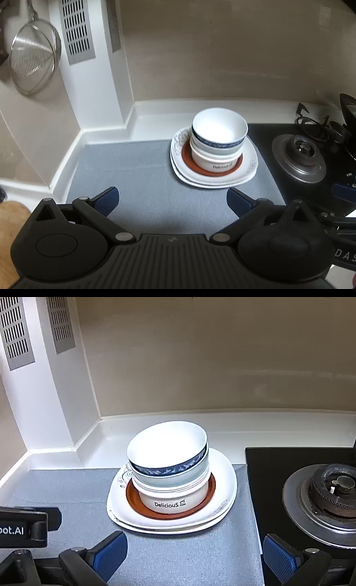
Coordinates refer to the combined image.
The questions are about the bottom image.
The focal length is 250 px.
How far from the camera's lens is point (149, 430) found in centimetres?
41.6

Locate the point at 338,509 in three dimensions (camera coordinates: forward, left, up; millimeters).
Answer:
(309, -230, -93)

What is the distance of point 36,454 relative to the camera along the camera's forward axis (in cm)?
55.6

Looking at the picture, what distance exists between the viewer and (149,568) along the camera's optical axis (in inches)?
12.08

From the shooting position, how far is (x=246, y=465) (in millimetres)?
471

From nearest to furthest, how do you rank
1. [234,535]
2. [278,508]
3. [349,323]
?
[234,535] → [278,508] → [349,323]

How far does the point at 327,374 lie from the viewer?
20.18 inches

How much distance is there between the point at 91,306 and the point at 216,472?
46.9 cm

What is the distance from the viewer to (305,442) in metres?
0.535

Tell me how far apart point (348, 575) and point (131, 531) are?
1.118 ft

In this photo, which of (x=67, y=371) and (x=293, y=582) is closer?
(x=293, y=582)

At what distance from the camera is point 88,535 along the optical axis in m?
0.370

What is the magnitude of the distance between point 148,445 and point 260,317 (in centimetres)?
36.1

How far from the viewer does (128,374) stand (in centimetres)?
59.5

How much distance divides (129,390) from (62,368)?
7.07 inches

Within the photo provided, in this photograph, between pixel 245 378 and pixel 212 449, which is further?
pixel 245 378

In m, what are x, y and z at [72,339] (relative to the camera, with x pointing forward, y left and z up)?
(0.524, 0.243, 0.240)

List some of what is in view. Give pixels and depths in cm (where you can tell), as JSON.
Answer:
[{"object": "blue-banded bowl", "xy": [169, 452], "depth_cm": 36.4}, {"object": "brown saucer", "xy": [170, 514], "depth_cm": 36.9}, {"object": "hob", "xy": [329, 548]}]
